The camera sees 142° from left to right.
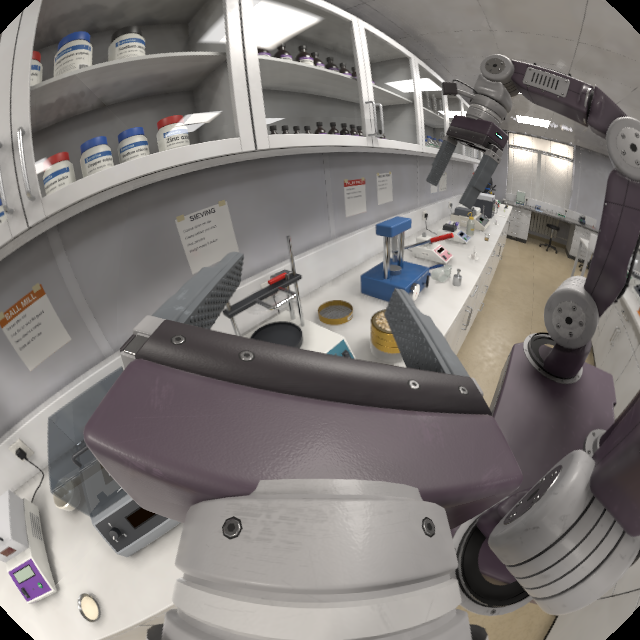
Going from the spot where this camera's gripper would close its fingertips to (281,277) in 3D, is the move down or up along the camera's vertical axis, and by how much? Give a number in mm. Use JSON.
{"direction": "up", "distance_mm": 95}

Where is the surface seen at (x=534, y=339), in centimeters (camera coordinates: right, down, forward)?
(43.5, 4.0, 39.7)

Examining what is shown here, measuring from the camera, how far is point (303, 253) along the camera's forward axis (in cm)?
120.3

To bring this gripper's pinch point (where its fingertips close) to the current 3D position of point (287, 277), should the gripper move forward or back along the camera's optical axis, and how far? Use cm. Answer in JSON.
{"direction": "forward", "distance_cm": 55.0}

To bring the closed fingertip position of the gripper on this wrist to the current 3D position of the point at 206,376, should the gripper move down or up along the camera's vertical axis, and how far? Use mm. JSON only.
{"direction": "down", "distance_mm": 39}

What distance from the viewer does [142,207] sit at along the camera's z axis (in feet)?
2.053

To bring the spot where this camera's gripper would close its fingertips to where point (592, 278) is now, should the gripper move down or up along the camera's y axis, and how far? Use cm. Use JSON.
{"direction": "up", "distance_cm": 3.6}

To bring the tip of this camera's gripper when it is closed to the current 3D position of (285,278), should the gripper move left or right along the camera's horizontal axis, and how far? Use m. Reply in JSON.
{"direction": "left", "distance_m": 0.098}

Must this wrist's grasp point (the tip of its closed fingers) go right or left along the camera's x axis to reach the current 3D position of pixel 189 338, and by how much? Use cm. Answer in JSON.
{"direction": "left", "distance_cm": 3.6}

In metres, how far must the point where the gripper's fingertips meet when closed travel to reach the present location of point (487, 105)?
0.427

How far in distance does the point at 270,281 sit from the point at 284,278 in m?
0.053

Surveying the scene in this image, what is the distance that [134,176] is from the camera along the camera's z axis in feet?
1.193

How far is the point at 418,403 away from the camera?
0.222ft

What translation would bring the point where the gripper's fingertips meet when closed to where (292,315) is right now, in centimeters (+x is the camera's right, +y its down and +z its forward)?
(-9.4, 1.0, 71.1)

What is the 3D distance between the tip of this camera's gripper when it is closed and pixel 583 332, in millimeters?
419

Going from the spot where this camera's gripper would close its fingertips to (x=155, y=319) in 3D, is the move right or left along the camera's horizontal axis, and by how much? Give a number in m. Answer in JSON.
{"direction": "left", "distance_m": 0.060}

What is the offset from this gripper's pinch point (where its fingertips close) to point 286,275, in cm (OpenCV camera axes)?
(-9.4, -10.2, 54.6)

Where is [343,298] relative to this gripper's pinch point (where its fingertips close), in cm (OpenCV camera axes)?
(11.2, -7.6, 102.6)

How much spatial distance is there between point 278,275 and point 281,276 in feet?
0.034
